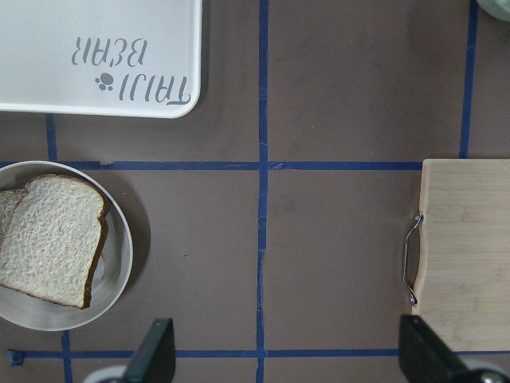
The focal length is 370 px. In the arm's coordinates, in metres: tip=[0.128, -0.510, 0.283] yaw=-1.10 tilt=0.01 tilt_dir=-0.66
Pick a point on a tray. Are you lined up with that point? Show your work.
Tray: at (114, 57)
Spot straight below the gripper: (264, 219)
Gap right in the picture ≈ -0.165 m
Gap up in the picture ≈ 0.189 m
Picture right, in the arm's axes = (cos(yaw), sin(yaw)) = (cos(-1.10), sin(-1.10)) = (0.454, -0.891)
Picture up, in the arm's axes = (-sin(yaw), cos(yaw)) = (0.891, 0.454)
Move = gap right × picture right + gap up × picture up = -0.165 × (0.454, -0.891) + 0.189 × (0.891, 0.454) = (0.093, 0.233) m
Target = tip + move = (0.128, -0.510) + (0.093, 0.233) = (0.221, -0.277) m
Length of the move = √(0.093² + 0.233²) = 0.251 m
Lined up (within 0.02 m)? 0.251 ≥ 0.02, so no
